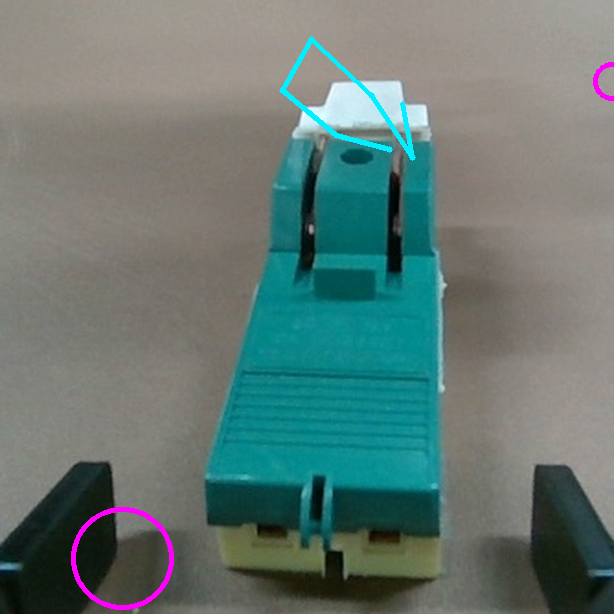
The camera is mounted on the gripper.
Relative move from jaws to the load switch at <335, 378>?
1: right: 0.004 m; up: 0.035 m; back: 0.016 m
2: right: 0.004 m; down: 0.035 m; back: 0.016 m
1
